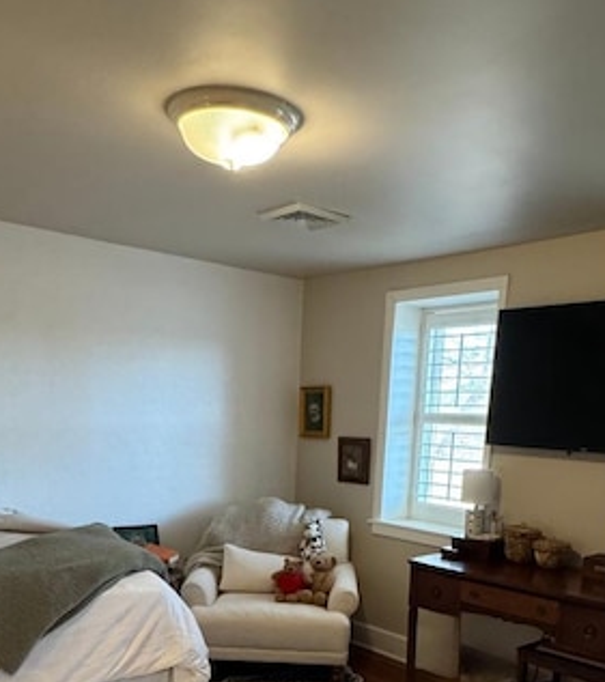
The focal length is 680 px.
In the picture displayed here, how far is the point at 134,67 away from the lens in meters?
1.85

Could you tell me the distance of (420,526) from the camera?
12.3ft

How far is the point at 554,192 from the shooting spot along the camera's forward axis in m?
2.66

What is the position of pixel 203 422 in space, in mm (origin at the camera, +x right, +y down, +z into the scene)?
(-599, 538, 4099)

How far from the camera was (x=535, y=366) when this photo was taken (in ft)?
10.5

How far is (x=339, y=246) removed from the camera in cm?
362

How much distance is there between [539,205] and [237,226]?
53.1 inches

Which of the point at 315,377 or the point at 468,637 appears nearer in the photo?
the point at 468,637

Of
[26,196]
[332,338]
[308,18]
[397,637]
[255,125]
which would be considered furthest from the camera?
[332,338]

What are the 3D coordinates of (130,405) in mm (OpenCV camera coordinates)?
(-969, 404, 3829)

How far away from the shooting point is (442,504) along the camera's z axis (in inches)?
151

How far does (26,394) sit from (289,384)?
1.66 metres

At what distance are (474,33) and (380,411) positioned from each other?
2.60m

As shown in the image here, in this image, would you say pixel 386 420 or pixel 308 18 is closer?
pixel 308 18

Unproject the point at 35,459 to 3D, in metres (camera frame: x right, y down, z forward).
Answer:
(-1.39, 0.65, 3.49)

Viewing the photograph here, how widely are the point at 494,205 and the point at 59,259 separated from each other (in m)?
2.16

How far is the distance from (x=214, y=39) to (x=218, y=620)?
245cm

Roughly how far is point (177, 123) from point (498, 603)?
7.08ft

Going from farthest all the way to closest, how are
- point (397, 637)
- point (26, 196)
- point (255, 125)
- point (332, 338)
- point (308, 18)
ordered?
point (332, 338), point (397, 637), point (26, 196), point (255, 125), point (308, 18)

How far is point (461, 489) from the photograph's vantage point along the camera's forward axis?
11.8 ft

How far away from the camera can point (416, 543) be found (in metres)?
3.68

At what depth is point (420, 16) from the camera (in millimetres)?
1583

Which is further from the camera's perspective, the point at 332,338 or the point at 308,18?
the point at 332,338
